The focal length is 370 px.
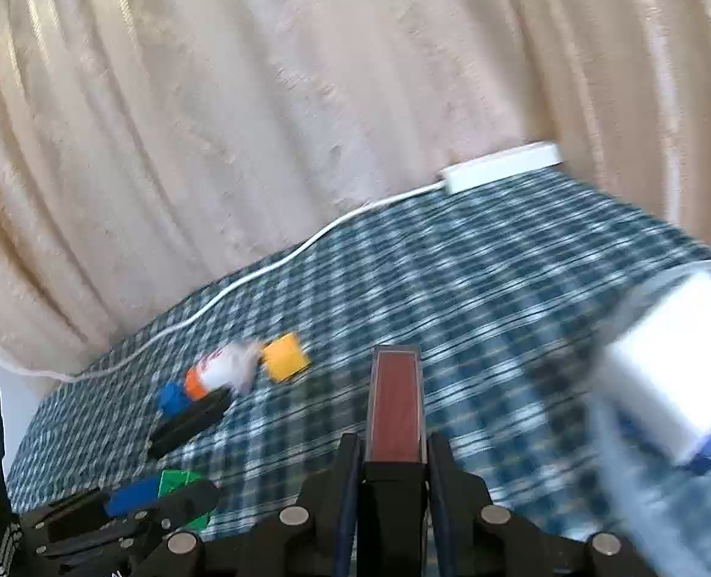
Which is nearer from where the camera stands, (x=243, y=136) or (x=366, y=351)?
(x=366, y=351)

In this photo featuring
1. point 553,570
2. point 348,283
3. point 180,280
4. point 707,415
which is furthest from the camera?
point 180,280

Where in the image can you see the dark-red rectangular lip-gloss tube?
[393,405]

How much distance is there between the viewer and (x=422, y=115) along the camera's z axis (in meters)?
0.474

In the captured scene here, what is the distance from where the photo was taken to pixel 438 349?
0.258 metres

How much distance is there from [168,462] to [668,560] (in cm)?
37.0

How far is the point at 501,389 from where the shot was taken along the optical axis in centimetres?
20.6

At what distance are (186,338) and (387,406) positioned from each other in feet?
1.450

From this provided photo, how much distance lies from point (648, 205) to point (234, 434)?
64.2 centimetres

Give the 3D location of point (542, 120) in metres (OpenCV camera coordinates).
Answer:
(0.266, -0.263, 0.464)

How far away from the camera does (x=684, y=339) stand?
4.32 inches

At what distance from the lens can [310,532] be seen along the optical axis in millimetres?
68

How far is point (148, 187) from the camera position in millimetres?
470

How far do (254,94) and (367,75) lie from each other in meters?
0.147

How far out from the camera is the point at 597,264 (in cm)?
25.7

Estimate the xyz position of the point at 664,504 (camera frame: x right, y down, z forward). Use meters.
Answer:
(0.141, 0.093, 0.104)

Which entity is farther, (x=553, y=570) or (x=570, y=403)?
(x=570, y=403)

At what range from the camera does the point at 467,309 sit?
28.0 centimetres
